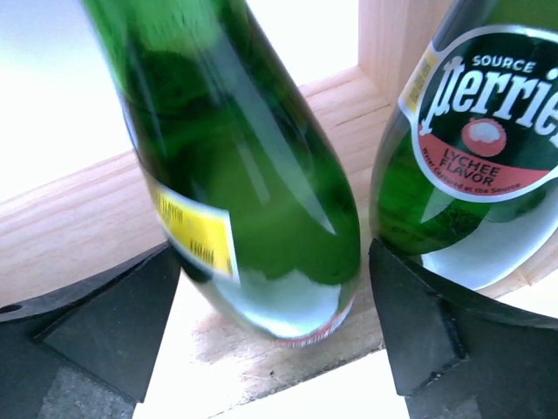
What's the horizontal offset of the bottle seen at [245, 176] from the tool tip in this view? 0.5 centimetres left.
